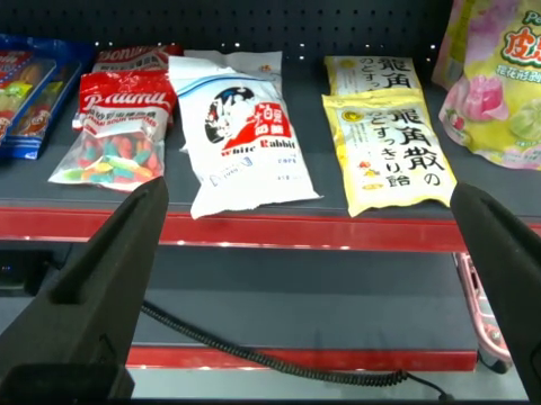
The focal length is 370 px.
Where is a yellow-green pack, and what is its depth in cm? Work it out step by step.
Position in the image: (391, 158)
Edges: (337, 156), (439, 145)
Span in pixels = sqrt((439 - 337)^2 + (156 - 145)^2) = 103 px
Physical span ≈ 10.3 cm
Distance = focal length * physical span / span in pixels = 370 * 10.3 / 103 = 37.0 cm
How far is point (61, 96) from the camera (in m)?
0.42
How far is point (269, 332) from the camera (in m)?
0.57
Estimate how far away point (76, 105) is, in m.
0.42
